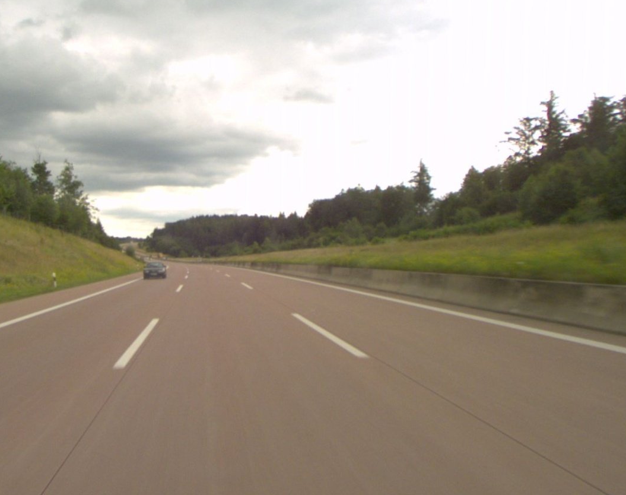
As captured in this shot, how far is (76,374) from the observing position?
7.24 m

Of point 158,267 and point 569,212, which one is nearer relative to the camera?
point 158,267

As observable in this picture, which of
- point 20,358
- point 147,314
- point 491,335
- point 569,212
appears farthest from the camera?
point 569,212

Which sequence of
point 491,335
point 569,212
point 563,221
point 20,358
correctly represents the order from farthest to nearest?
point 569,212 → point 563,221 → point 491,335 → point 20,358

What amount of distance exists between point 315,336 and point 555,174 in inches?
3012

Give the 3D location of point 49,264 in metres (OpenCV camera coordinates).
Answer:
(-24.40, 1.55, 45.59)

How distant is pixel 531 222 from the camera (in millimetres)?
72980

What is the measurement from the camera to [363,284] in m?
24.8

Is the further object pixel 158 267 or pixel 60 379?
pixel 158 267

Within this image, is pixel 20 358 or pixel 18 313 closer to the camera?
pixel 20 358

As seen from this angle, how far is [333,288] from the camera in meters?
25.7

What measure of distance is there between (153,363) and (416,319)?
7434 millimetres

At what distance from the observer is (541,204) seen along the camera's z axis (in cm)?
8052

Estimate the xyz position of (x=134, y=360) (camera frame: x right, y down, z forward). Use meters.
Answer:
(-2.98, 1.85, 8.38)

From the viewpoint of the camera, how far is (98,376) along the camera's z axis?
23.6 ft

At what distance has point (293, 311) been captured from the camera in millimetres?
15839

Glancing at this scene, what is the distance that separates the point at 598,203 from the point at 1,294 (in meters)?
72.0

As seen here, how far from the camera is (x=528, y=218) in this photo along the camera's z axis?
8699cm

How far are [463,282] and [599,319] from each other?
5.23 meters

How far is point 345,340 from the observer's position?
10439mm

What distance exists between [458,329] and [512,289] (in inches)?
95.7

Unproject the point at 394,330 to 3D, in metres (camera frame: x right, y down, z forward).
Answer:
(1.50, 1.74, 11.76)

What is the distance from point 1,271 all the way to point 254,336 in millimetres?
29458
